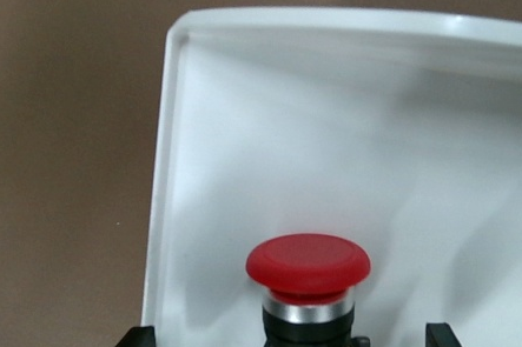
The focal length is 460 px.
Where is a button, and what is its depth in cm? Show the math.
Location: (308, 266)
Edges: (246, 268), (370, 268)
Apparent size = 370 - 246 = 124 px
Actual size ≈ 4.0 cm
Depth = focal length × actual size / apparent size = 460 × 4.0 / 124 = 14.8 cm
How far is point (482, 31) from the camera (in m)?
0.095
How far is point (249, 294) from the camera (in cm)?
17.0
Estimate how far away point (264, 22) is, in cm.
11.4
